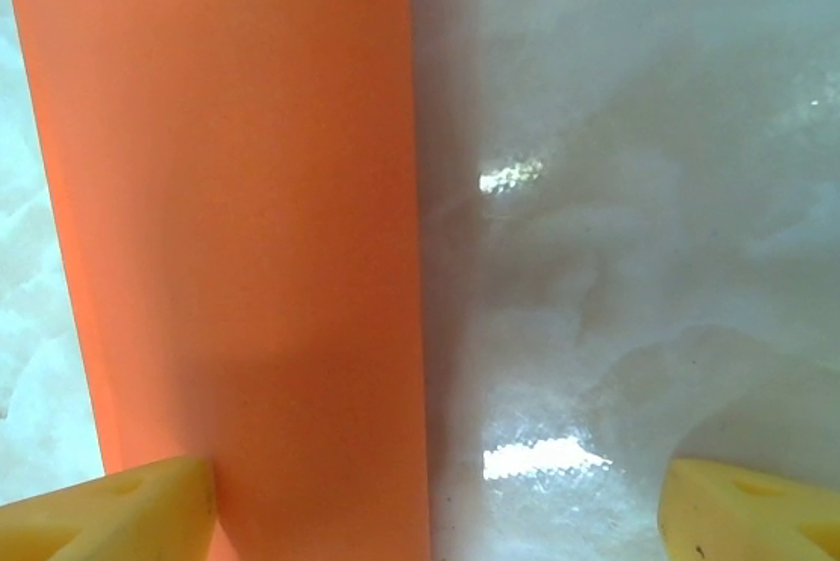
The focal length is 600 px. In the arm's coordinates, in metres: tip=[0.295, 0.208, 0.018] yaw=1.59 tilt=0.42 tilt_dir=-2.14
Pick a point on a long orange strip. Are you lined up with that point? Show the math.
Long orange strip: pixel (240, 192)
Spot straight below the gripper: (462, 449)
Offset right in the picture ≈ -0.027 m
Offset up in the picture ≈ 0.046 m
Picture right, in the arm's axes = (cos(yaw), sin(yaw)) = (cos(1.59), sin(1.59)) = (-0.019, 1.000)
Picture up, in the arm's axes = (-sin(yaw), cos(yaw)) = (-1.000, -0.019)
Move = offset right · picture right + offset up · picture up = -0.027 · (-0.019, 1.000) + 0.046 · (-1.000, -0.019) = (-0.045, -0.028) m
Target = tip + move = (0.295, 0.208) + (-0.045, -0.028) = (0.250, 0.180) m
Length of the move = √((-0.045)² + (-0.028)²) = 0.053 m
Lined up (within 0.02 m)? 0.053 ≥ 0.02, so no
